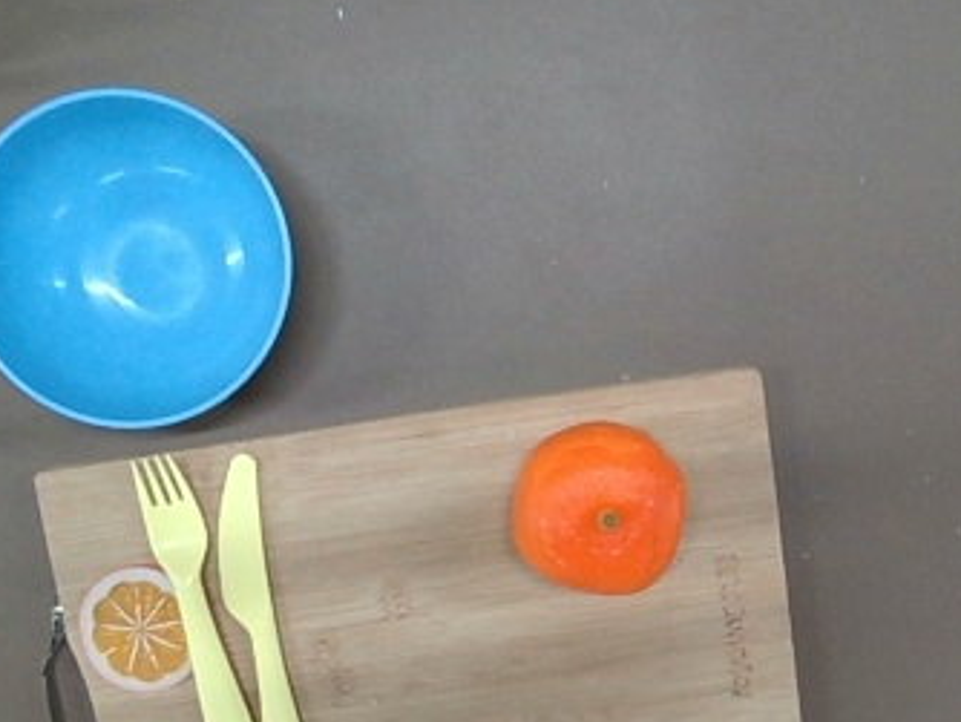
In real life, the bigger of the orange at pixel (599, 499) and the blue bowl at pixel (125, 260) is the blue bowl.
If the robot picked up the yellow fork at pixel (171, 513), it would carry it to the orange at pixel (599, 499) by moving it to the right in the frame.
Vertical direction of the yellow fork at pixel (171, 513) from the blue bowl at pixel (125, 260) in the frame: down
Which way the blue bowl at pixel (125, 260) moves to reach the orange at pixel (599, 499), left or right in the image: right.
